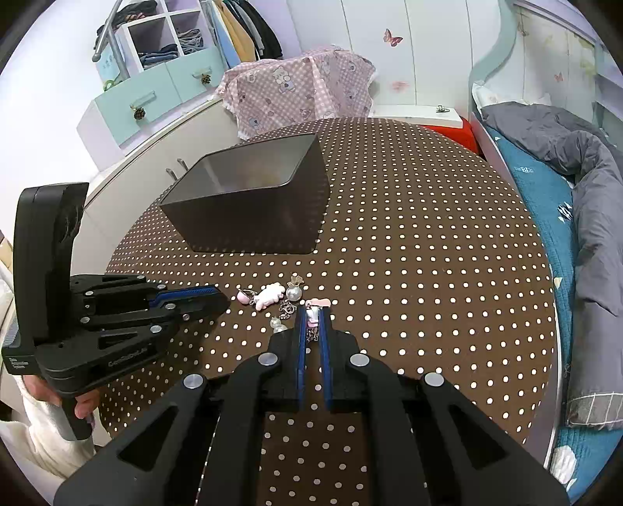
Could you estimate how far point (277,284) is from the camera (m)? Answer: 0.179
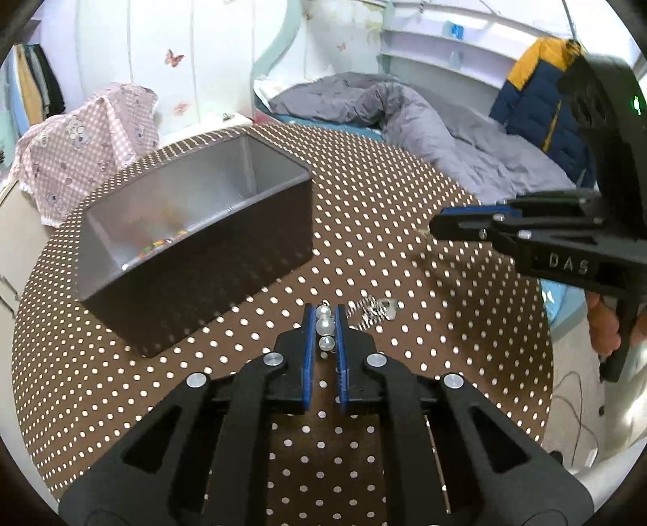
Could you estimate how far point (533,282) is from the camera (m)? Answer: 0.165
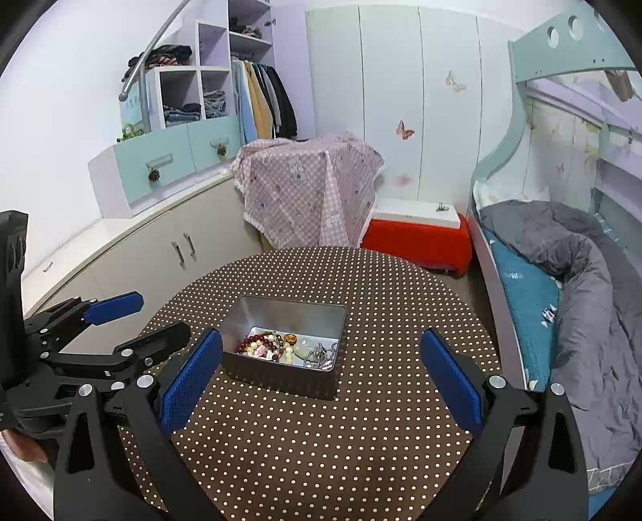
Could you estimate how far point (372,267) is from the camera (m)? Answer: 0.454
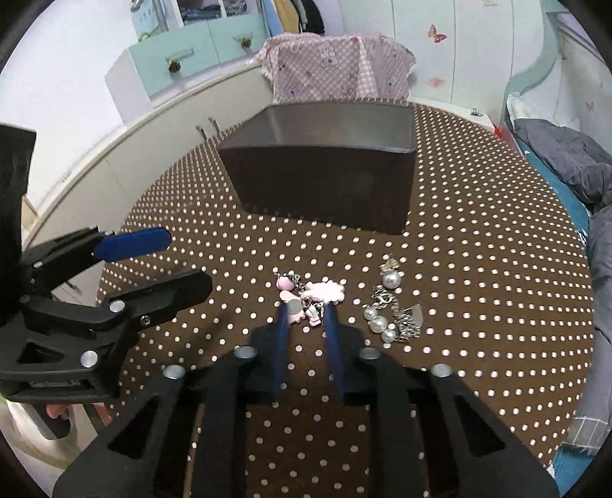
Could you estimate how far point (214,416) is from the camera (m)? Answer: 0.048
